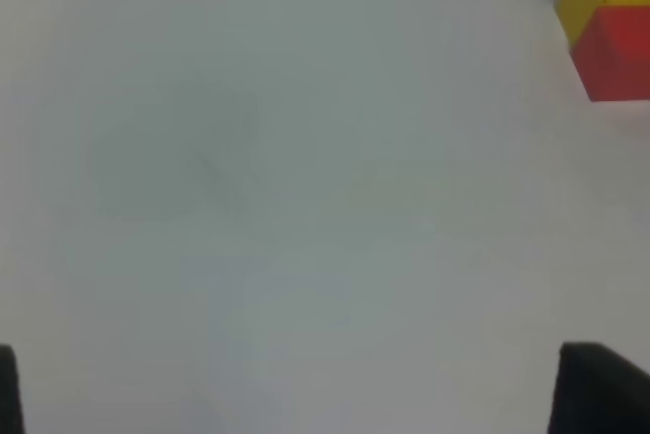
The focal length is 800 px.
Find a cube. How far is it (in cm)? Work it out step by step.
Pixel: (628, 51)
Opposite edges: (627, 7), (627, 100)
Apparent size = 100 - 7 = 93 px
Actual size ≈ 5.3 cm
Distance from the camera = focal length × actual size / apparent size = 800 × 5.3 / 93 = 45.6 cm
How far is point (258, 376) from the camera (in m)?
0.359
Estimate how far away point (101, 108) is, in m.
0.434
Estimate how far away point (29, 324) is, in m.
0.362
